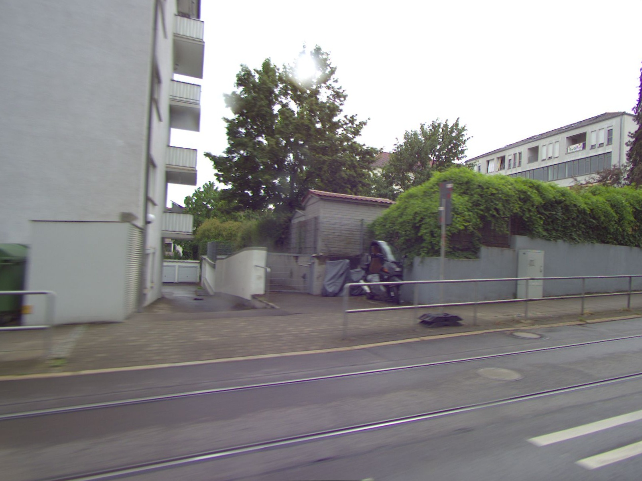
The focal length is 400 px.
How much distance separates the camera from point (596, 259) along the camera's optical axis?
545 inches

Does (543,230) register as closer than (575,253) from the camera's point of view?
Yes

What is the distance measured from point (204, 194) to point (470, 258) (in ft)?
188

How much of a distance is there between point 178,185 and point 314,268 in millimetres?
10411

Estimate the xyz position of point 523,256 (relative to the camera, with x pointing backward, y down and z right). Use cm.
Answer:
(-1155, 46, 603)

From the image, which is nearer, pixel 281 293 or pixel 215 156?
pixel 281 293

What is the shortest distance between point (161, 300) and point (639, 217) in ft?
58.7

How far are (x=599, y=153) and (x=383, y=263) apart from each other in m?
45.8

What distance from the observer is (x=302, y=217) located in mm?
15331

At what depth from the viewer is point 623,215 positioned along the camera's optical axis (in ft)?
46.6

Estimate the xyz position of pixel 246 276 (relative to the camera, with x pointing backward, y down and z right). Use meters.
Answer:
(-12.94, 1.12, -2.40)

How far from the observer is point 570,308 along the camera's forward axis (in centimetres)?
953

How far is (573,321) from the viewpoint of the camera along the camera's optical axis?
8.28 metres

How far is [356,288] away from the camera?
13.3 m

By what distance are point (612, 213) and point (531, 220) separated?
437 cm

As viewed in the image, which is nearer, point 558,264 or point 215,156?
point 558,264

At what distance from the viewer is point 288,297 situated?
1057 centimetres

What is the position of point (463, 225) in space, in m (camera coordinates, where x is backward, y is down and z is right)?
(-11.36, -0.42, 4.14)

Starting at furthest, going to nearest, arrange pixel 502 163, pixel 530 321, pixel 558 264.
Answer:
1. pixel 502 163
2. pixel 558 264
3. pixel 530 321

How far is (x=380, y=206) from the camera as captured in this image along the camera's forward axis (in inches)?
576

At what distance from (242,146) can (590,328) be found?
54.5 ft

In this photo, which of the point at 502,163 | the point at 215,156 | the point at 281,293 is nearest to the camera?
the point at 281,293

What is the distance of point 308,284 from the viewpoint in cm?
1347
